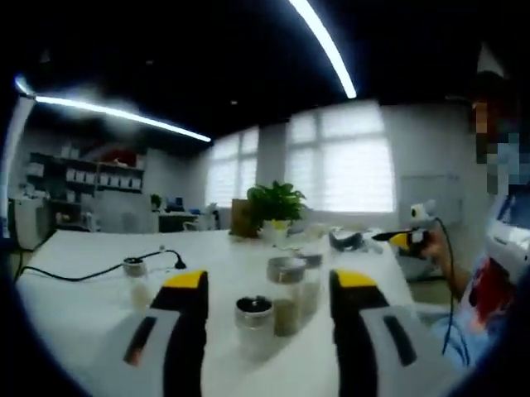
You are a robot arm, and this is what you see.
Would a robot that picked up the potted plant at 277,206 and carried it to the small jar at 286,270 need to move it farther from the camera or closer to the camera? Return JSON. Answer: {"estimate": "closer"}
Compared with 19cm, is the potted plant at 277,206 narrower? Return JSON. Answer: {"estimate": false}
